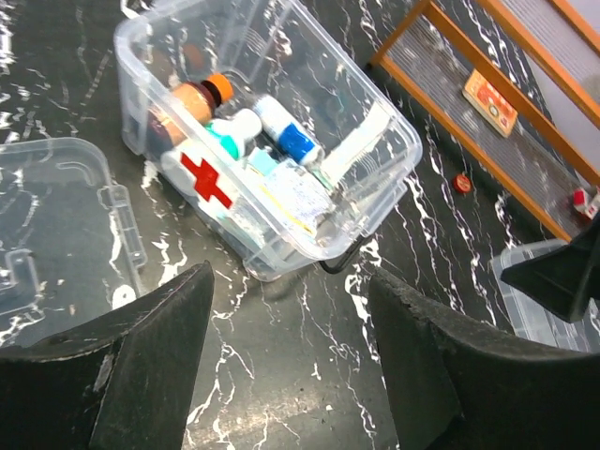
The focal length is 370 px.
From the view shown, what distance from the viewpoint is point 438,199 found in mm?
489

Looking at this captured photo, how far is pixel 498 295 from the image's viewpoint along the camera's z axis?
1.573ft

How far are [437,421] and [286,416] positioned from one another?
28.3 cm

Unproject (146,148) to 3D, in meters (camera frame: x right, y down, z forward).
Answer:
(-0.130, -0.070, 0.325)

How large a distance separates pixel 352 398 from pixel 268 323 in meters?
0.111

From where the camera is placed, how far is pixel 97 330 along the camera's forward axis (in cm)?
8.2

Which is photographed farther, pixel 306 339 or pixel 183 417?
pixel 306 339

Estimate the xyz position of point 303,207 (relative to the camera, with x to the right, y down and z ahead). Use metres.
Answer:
(0.009, -0.019, 0.345)

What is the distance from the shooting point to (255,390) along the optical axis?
32.2cm

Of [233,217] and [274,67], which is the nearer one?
[233,217]

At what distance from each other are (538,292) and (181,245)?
12.88 inches

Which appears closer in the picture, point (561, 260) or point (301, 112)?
point (561, 260)

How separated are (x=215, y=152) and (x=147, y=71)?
2.71 inches

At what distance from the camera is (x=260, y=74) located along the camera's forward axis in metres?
0.388

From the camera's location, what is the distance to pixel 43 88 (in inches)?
12.86

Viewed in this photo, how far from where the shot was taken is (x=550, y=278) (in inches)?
12.61

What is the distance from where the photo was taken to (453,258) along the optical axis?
1.532 feet

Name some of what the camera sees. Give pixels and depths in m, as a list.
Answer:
- lid (56,235): 0.296 m
